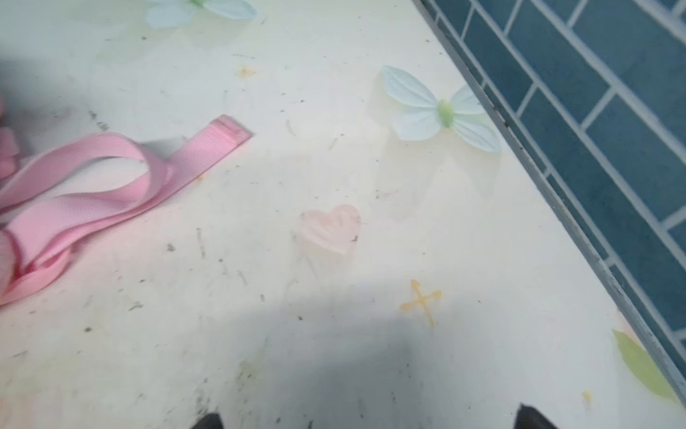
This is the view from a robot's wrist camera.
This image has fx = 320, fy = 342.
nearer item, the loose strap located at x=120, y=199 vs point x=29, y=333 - point x=29, y=333
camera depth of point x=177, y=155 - 218 mm
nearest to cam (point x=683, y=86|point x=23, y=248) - point x=23, y=248
